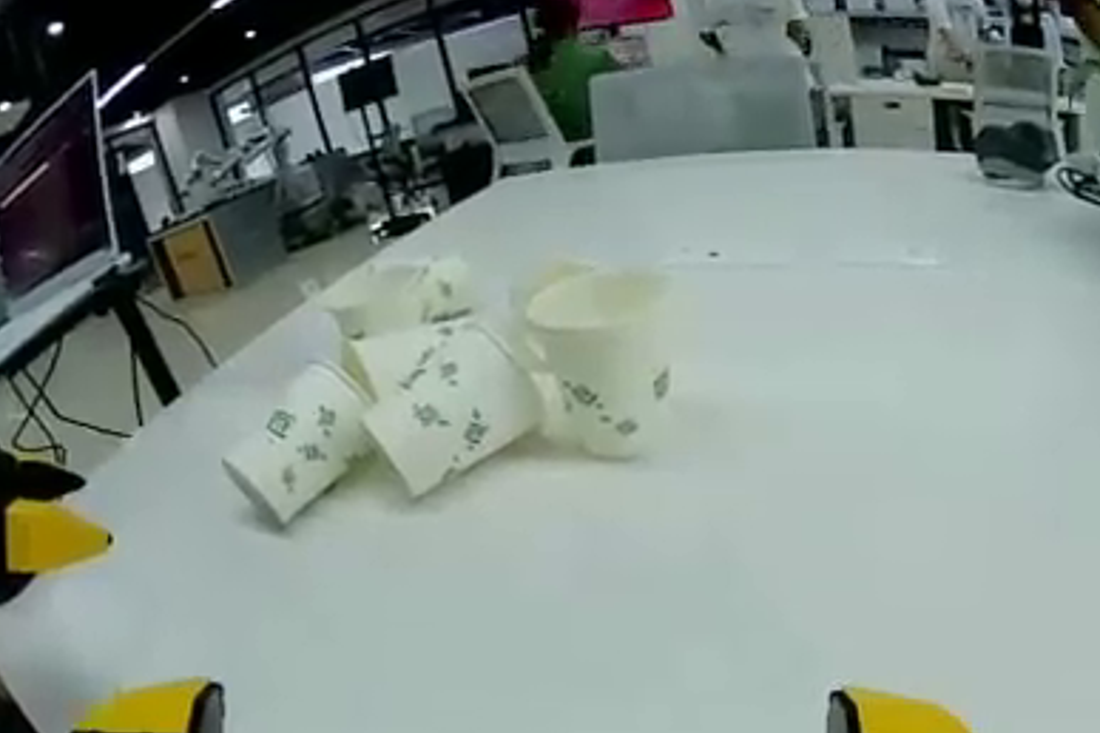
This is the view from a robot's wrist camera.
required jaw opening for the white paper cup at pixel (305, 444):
5.5 cm
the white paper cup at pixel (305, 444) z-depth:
32.5 cm
